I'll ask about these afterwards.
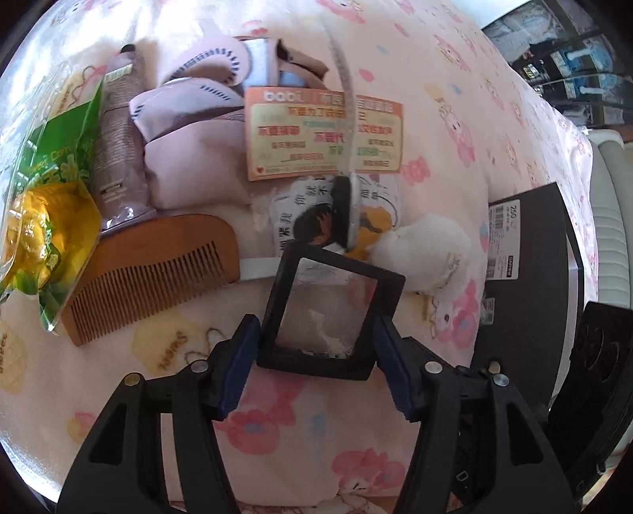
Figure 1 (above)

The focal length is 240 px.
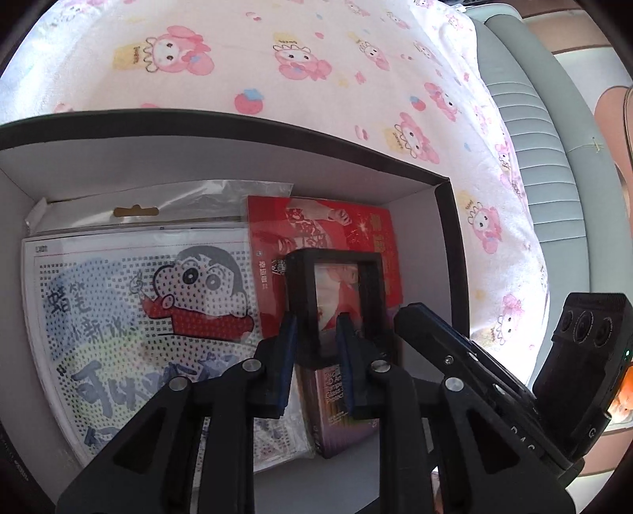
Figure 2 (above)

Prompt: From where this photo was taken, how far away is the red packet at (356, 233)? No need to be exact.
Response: 0.18m

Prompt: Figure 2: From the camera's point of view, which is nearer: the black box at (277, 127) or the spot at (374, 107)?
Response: The black box at (277, 127)

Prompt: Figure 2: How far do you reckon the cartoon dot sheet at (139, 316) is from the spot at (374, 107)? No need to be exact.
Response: 0.34m

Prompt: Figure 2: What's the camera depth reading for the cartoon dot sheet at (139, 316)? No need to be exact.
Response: 0.10m

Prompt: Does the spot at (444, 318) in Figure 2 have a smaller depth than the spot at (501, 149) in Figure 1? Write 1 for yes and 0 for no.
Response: 1

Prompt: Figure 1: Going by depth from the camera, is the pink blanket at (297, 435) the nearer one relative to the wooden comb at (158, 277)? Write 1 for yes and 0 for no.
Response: 0

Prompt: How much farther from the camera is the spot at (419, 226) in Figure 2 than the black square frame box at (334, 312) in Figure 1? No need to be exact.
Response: 0.07m

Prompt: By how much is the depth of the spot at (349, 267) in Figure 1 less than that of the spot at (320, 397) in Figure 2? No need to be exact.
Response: 0.04m

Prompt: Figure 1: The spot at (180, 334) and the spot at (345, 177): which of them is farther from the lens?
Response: The spot at (345, 177)

